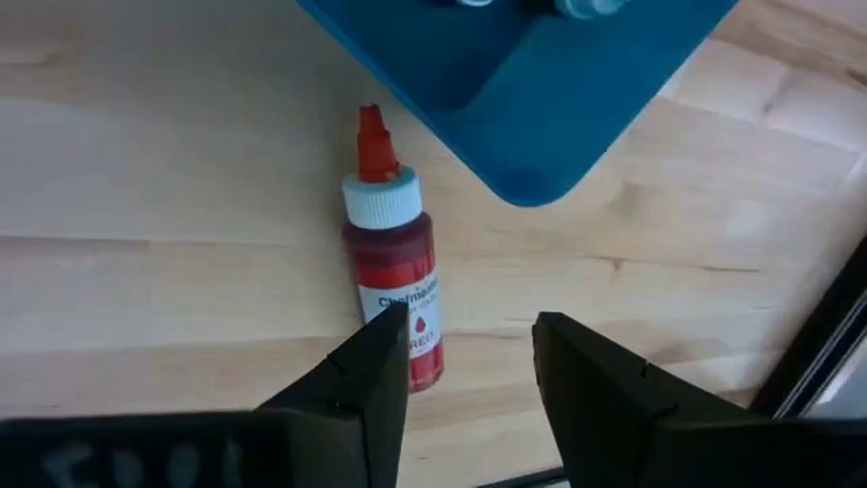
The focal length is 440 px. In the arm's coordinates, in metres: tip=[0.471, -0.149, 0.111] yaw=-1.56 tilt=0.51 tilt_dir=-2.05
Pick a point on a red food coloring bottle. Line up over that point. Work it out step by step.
Red food coloring bottle: pixel (389, 228)
Going straight down, the gripper lands at: (391, 219)
Gap right in the image ≈ -0.001 m
Gap up in the image ≈ -0.004 m
Image right, in the arm's axes = (cos(yaw), sin(yaw)) = (cos(-1.56), sin(-1.56)) = (0.011, -1.000)
Image up, in the arm's axes = (-sin(yaw), cos(yaw)) = (1.000, 0.011)
Move = gap right · image right + gap up · image up = -0.001 · (0.011, -1.000) + (-0.004) · (1.000, 0.011) = (-0.004, 0.001) m
New position = tip + move = (0.471, -0.149) + (-0.004, 0.001) = (0.467, -0.148) m
Distance to move = √((-0.004)² + 0.001²) = 0.004 m
Already lined up (within 0.02 m)? 0.004 < 0.02, so yes
